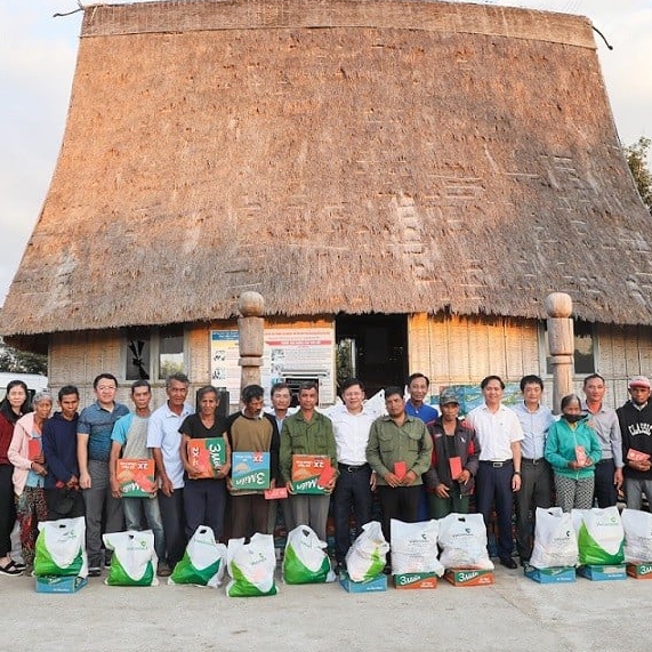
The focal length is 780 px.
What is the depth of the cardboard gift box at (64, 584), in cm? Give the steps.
Edge pixels: (34, 585), (86, 584)
Actual size ≈ 36.2 cm
Apparent size = √((86 - 34)² + (585 - 584)²) = 52 px
Distance = focal length × actual size / apparent size = 780 × 36.2 / 52 = 543.0 cm
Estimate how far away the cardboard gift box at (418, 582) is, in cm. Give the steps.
Edge pixels: (392, 581), (438, 581)
Actual size ≈ 31.6 cm
Apparent size = 438 - 392 = 46 px
Distance = focal length × actual size / apparent size = 780 × 31.6 / 46 = 535.8 cm
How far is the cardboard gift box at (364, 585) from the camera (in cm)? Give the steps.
Edge pixels: (339, 582), (388, 583)
Actual size ≈ 33.4 cm
Apparent size = √((388 - 339)² + (583 - 582)²) = 49 px
Distance = focal length × actual size / apparent size = 780 × 33.4 / 49 = 531.7 cm
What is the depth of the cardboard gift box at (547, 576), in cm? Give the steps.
Edge pixels: (524, 574), (576, 575)
Actual size ≈ 37.4 cm
Apparent size = √((576 - 524)² + (575 - 574)²) = 52 px
Distance = focal length × actual size / apparent size = 780 × 37.4 / 52 = 561.0 cm
